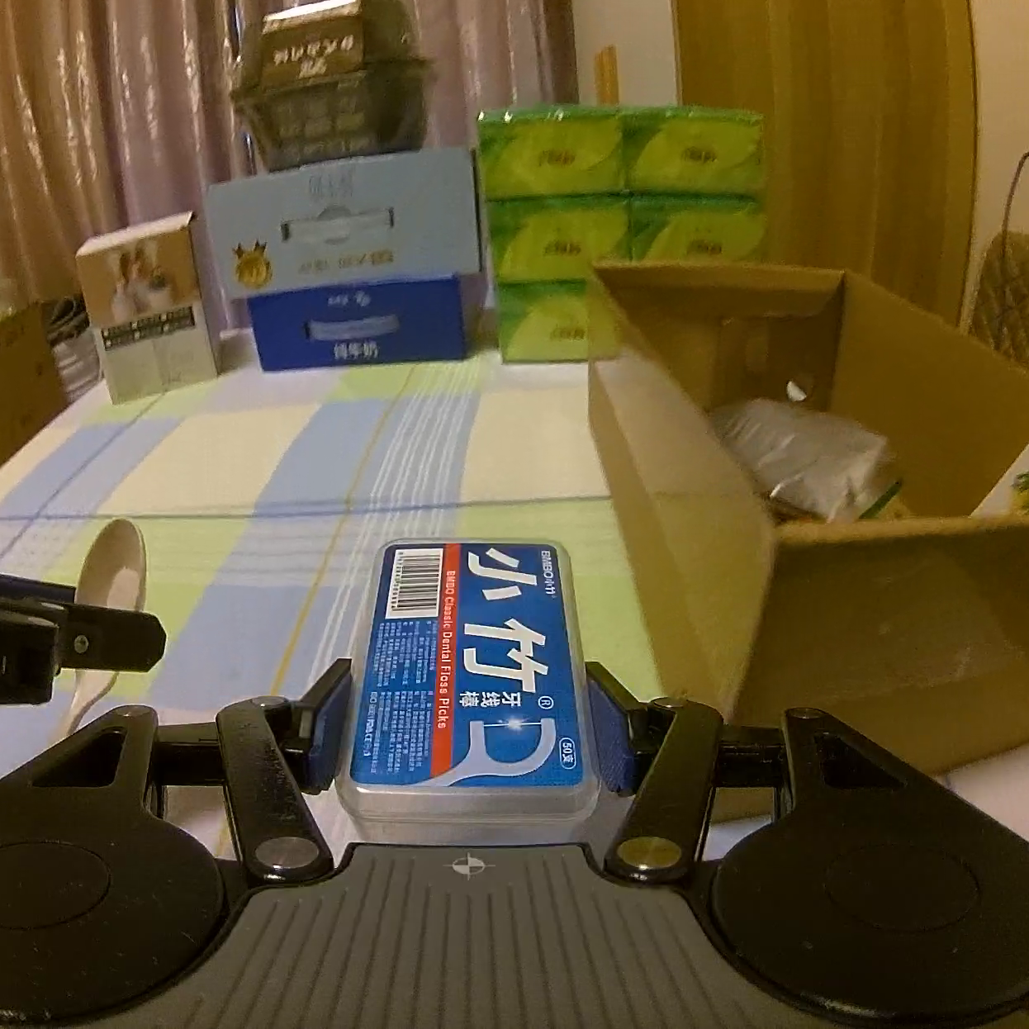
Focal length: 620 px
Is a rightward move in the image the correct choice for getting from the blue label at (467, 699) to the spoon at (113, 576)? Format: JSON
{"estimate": "no"}

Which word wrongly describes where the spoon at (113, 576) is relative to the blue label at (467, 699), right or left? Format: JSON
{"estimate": "right"}

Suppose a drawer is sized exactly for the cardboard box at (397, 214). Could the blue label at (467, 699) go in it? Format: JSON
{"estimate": "yes"}

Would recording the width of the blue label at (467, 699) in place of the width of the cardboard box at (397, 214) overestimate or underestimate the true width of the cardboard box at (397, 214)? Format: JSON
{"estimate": "underestimate"}

